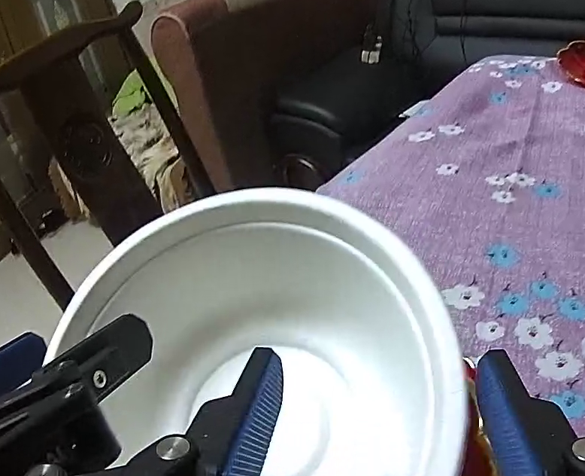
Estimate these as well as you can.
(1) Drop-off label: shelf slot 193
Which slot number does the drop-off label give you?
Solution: The label gives slot number 193.
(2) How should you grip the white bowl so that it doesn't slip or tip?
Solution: I should pinch its rim gently but firmly and keep it level as I move it.
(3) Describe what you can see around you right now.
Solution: A white bowl is right in front of my black gripper, with its open side facing me. Beyond it is a table covered in a purple cloth with white and blue flowers, and part of a red object shows at the right edge. In the background there are a dark wooden chair and a black and brown sofa.
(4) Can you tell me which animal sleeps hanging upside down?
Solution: Bats usually sleep hanging upside down.
(5) I'd like the distance from the camera to the white bowl at x=295, y=396. Reply in plain English.
Solution: Measured from the camera, the white bowl at x=295, y=396 is 0.172 metres away.
